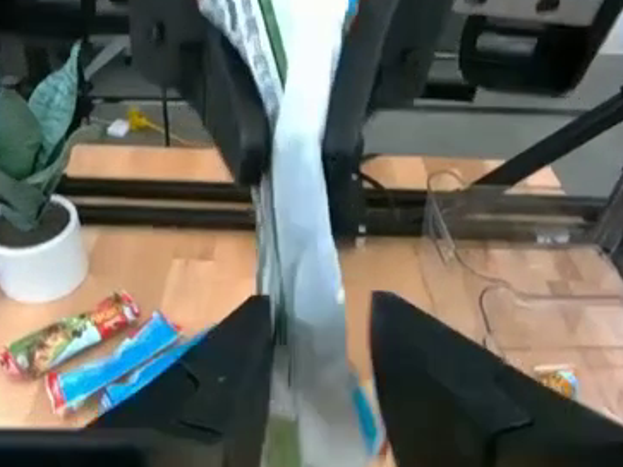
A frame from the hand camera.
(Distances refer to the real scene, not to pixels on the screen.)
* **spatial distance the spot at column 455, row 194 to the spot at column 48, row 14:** 22.0 in
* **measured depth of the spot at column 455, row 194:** 26.1 in
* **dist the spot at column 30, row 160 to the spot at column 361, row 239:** 15.0 in
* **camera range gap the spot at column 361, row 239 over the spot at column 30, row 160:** 7.9 in
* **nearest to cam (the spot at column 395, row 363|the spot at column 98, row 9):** The spot at column 395, row 363
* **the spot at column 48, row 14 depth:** 6.4 in
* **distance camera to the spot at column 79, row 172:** 28.7 in
